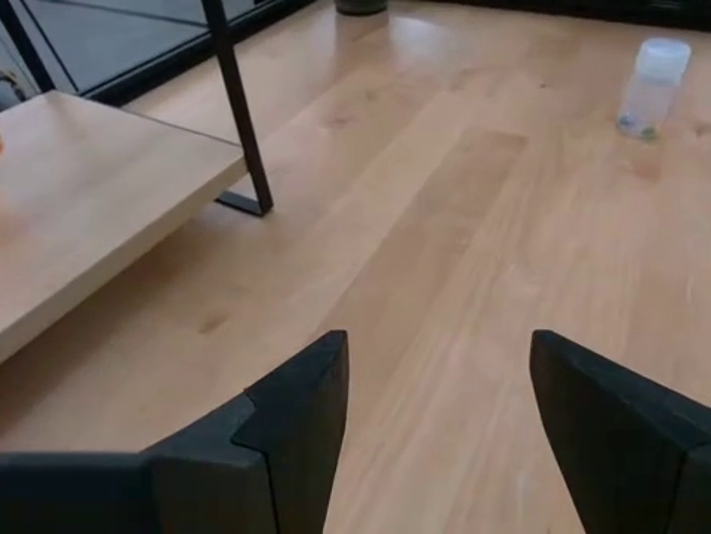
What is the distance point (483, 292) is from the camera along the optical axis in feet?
0.824

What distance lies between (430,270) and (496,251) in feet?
0.138

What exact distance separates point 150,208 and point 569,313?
0.220 m

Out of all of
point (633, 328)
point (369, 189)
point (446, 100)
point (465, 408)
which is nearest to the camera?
point (465, 408)

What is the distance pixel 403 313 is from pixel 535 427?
0.084 meters

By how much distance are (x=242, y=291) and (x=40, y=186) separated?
0.126 m

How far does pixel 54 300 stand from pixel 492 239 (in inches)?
8.74

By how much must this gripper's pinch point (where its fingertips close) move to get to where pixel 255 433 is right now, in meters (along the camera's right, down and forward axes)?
(-0.031, 0.001, -0.045)

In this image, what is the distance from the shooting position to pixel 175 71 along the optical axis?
48.6cm

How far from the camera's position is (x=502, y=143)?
0.354 m

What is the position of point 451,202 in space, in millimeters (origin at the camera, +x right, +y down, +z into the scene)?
(62, -42, 309)

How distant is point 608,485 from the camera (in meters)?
0.071

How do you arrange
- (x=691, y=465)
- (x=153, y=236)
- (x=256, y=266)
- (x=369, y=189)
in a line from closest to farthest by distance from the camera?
(x=691, y=465)
(x=153, y=236)
(x=256, y=266)
(x=369, y=189)

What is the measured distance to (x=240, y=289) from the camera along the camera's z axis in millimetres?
268

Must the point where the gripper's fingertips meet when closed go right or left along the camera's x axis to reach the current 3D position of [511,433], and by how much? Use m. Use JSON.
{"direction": "right", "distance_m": 0.047}

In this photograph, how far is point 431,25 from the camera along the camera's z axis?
1.777ft

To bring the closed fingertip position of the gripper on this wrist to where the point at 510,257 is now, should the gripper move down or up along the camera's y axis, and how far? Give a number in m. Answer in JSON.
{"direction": "up", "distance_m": 0.026}

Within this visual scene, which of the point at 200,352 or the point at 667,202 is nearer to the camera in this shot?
the point at 200,352

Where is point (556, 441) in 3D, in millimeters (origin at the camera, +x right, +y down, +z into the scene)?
(38, 33, 88)

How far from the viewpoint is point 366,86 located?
1.445 feet

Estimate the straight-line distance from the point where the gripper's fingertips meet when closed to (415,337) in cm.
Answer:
12.8

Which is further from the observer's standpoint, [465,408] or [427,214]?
[427,214]

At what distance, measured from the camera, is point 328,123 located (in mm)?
397

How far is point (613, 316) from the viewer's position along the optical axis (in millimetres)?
231

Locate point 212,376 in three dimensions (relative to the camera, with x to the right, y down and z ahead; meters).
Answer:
(-0.066, 0.051, 0.229)

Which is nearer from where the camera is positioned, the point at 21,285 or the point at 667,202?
the point at 21,285

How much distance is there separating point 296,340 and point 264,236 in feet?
0.279
